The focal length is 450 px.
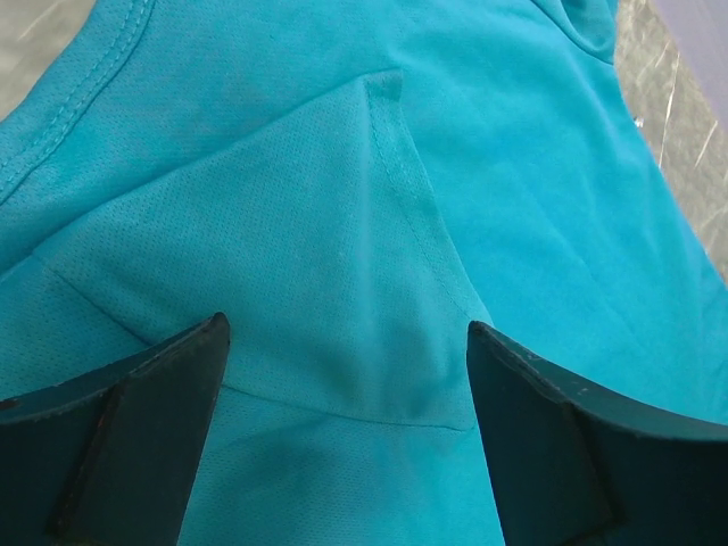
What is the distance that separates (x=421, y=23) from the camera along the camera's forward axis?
0.650 feet

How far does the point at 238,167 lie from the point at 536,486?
127 mm

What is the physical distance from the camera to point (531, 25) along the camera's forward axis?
236 mm

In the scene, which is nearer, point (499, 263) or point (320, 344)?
point (320, 344)

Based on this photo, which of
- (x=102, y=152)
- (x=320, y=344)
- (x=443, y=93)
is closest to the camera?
(x=102, y=152)

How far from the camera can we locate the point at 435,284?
0.645 feet

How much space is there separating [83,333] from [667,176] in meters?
0.40

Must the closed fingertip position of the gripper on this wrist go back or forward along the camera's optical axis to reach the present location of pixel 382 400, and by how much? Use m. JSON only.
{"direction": "forward", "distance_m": 0.031}

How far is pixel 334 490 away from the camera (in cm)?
16.9

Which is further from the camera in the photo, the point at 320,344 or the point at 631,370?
the point at 631,370

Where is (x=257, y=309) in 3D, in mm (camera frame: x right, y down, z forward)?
(-36, 12, 153)

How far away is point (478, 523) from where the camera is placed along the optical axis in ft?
0.68

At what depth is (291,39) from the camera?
0.540ft

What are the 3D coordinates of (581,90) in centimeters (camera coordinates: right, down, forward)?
(12.8, -10.8, 25.7)

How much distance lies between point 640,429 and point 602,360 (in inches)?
9.74

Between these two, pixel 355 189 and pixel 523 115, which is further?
pixel 523 115

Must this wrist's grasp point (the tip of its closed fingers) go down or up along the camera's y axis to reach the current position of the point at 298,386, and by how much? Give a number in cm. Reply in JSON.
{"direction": "down", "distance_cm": 2.2}

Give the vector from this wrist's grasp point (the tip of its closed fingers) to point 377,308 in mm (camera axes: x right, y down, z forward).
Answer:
(12, -5, 28)

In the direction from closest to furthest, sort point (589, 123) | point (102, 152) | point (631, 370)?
point (102, 152) < point (589, 123) < point (631, 370)

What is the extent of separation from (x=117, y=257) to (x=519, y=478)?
12.2 cm

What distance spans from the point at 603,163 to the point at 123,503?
0.30 m

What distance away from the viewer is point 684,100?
1.176ft

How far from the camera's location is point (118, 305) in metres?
0.13

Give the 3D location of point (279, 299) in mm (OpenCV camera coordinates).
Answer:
(-29, 8, 156)

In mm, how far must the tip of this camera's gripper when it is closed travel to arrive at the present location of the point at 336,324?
17

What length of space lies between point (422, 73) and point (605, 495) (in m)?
0.18

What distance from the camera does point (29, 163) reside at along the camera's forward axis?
12.1 centimetres
